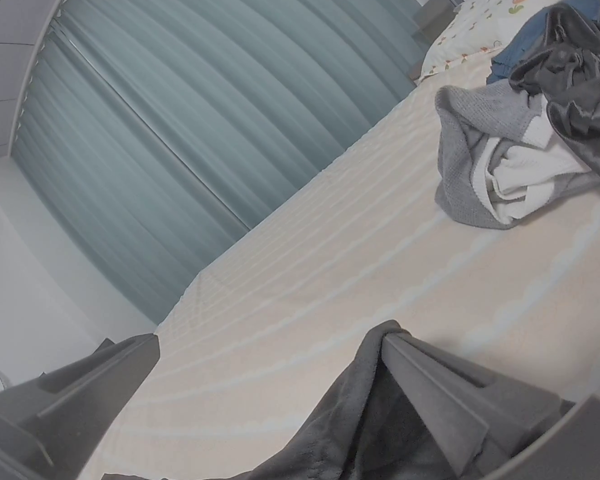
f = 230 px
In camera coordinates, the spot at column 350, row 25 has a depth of 99.3 cm.
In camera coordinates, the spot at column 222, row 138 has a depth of 129.6 cm.
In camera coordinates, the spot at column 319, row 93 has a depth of 116.0 cm.
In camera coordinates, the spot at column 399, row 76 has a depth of 112.0 cm.
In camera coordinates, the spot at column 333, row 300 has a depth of 31.2 cm.
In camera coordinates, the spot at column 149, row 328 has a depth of 205.9 cm.
